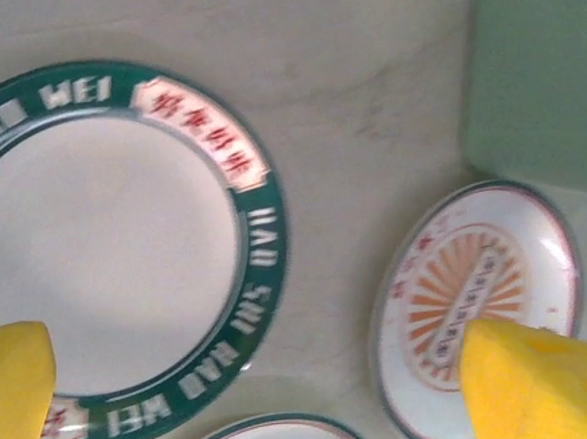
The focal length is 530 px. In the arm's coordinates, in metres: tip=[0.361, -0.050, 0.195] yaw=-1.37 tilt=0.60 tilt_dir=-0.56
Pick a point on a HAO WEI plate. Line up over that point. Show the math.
HAO WEI plate: at (92, 249)
Where the gripper would land: (97, 214)
Error right in the picture ~ -0.002 m
Error up in the picture ~ -0.017 m
Picture right, in the arm's axes = (cos(yaw), sin(yaw)) = (cos(-1.37), sin(-1.37)) = (0.199, -0.980)
Picture up, in the arm's axes = (-sin(yaw), cos(yaw)) = (0.980, 0.199)
Move = error right * picture right + error up * picture up = -0.002 * (0.199, -0.980) + (-0.017) * (0.980, 0.199) = (-0.017, -0.001) m
Target = tip + move = (0.361, -0.050) + (-0.017, -0.001) = (0.344, -0.051) m
Distance to move = sqrt((-0.017)**2 + (-0.001)**2) = 0.017 m
Lined up already (within 0.02 m)? 0.017 < 0.02, so yes
